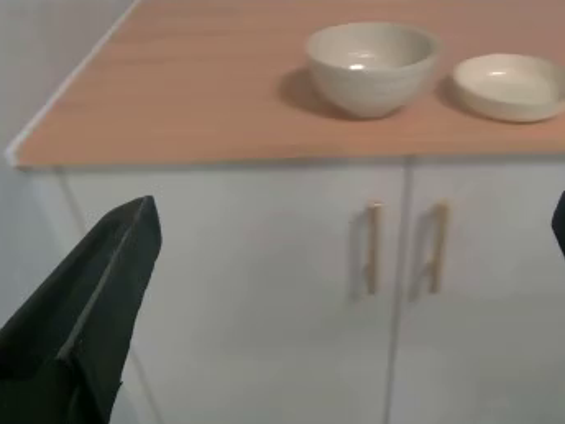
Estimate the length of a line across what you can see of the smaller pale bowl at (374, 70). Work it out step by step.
Actual size ~ 13.1 cm
Edge pixels: (309, 70), (432, 70)
Size in pixels = 432 - 309 = 123 px
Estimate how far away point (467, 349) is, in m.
0.795
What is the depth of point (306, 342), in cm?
80.0
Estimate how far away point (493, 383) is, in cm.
85.5
